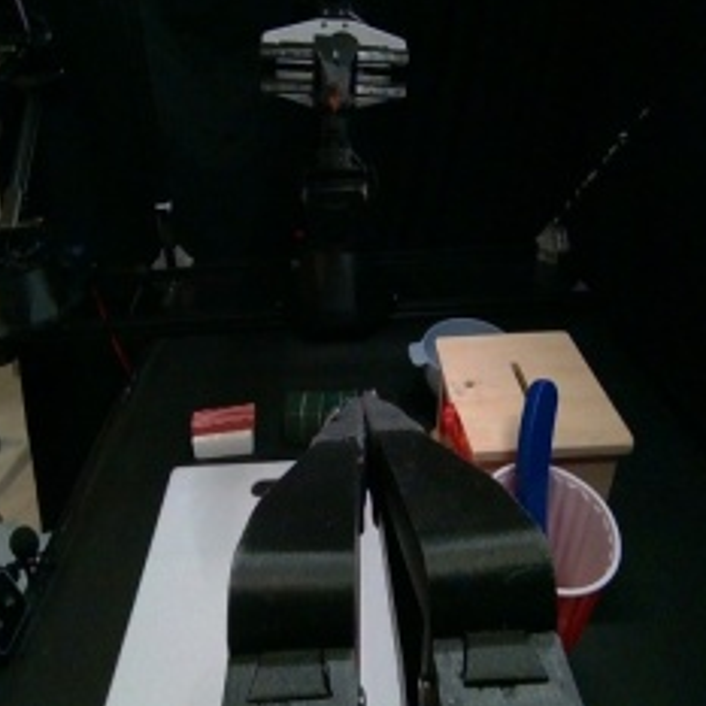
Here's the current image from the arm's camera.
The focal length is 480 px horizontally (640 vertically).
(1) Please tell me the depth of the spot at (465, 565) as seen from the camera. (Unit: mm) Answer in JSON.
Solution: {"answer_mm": 73}
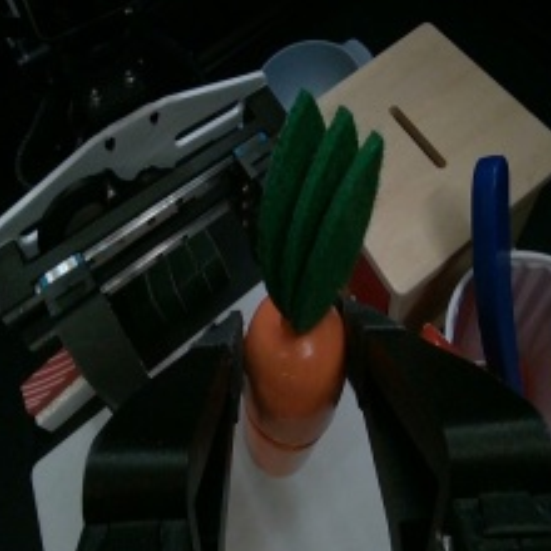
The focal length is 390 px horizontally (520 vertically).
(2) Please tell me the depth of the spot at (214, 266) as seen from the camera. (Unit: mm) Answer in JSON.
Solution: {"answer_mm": 379}
